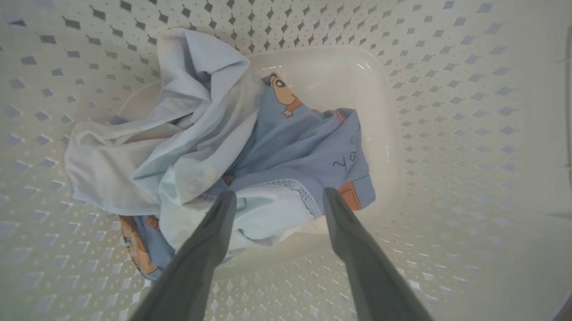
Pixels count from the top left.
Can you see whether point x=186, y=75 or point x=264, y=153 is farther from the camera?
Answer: point x=264, y=153
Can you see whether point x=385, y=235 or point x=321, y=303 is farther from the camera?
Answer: point x=385, y=235
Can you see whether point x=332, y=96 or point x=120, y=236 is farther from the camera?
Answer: point x=332, y=96
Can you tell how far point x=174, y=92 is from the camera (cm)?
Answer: approx. 14.3 cm
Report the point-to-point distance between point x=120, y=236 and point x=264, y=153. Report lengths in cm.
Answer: approx. 11.3 cm
